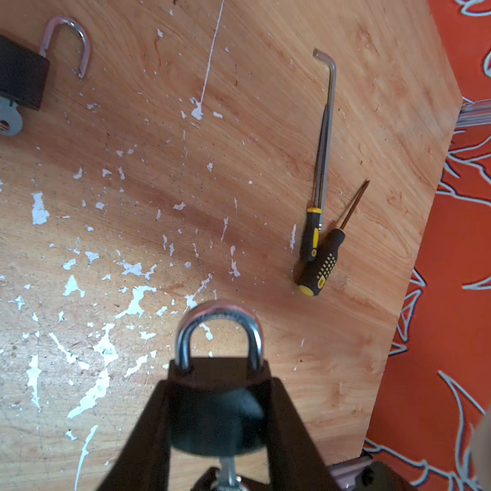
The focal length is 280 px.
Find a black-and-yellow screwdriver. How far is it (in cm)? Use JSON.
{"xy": [317, 271], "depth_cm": 32.7}
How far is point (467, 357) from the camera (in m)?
0.517
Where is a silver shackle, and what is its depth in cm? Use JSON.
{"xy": [219, 309], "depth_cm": 8.4}
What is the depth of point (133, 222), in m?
0.218
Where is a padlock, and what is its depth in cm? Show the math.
Location: (219, 404)
Opposite edges: (168, 375), (269, 381)
Apparent span = sqrt((269 - 168)^2 + (381 - 375)^2) = 101 px
Real span: about 3.1 cm
Distance = focal length * real span / apparent span = 280 * 3.1 / 101 = 8.6 cm
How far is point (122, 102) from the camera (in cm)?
20.1
